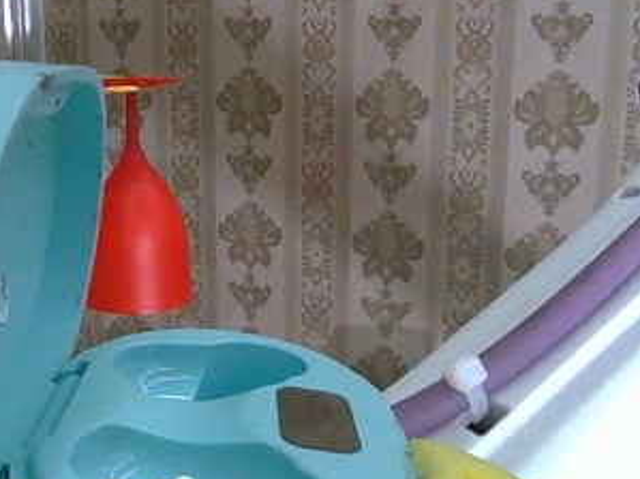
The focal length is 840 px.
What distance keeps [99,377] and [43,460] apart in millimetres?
19

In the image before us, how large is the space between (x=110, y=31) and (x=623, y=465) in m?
0.767

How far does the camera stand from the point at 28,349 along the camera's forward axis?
0.087m

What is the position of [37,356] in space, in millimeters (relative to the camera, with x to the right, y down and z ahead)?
(-31, 13, 88)

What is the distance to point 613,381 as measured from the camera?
0.573 feet

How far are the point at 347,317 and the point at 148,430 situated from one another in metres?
0.767

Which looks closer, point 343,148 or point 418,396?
point 418,396

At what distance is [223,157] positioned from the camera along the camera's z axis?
2.756ft

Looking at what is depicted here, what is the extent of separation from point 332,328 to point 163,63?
0.319m

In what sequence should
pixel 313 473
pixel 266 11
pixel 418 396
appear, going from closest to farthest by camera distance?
pixel 313 473 → pixel 418 396 → pixel 266 11

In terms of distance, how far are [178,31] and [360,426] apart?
0.781 metres

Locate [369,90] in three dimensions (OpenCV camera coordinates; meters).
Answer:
(0.044, -0.139, 0.785)

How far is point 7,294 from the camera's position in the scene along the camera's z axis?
0.081 m

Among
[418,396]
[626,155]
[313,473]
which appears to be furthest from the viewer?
[626,155]

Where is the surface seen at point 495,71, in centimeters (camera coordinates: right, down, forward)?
(15.2, -14.8, 75.2)

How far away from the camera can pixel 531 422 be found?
172 millimetres

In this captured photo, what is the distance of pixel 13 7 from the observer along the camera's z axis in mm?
842

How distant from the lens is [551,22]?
732 mm

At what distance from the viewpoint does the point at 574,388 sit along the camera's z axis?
17.7 centimetres

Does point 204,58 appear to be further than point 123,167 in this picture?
Yes

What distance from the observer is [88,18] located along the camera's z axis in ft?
2.766

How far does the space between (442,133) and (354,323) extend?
0.679 ft
